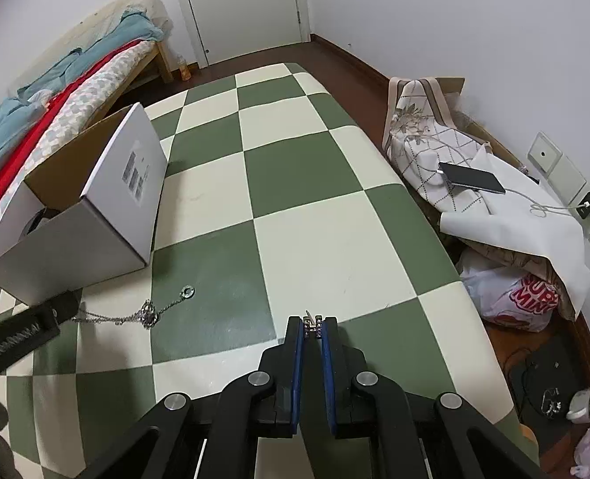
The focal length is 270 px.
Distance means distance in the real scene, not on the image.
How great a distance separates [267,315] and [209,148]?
174 mm

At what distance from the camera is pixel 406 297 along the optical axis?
0.435 feet

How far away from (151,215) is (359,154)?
0.17 m

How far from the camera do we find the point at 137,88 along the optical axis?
6.192 feet

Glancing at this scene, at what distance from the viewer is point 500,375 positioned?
9.8cm

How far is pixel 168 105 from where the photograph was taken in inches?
13.23

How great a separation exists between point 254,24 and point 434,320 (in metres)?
2.39

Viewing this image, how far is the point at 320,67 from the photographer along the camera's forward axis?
1.46 m

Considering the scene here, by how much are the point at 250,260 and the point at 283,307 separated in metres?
0.04

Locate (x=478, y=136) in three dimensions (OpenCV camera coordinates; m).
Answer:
(0.514, -0.306, 0.605)

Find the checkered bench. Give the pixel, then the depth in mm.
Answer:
(322,242), 160 mm

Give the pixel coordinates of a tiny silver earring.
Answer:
(313, 319)

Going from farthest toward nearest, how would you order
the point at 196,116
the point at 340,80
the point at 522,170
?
the point at 340,80
the point at 522,170
the point at 196,116

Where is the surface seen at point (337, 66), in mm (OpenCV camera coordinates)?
(248, -1088, 1444)

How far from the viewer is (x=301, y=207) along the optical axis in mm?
178

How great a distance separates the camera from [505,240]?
1.191 ft

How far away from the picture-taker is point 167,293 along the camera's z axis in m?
0.15

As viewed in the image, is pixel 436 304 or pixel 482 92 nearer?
pixel 436 304

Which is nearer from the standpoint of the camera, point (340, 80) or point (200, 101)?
point (200, 101)
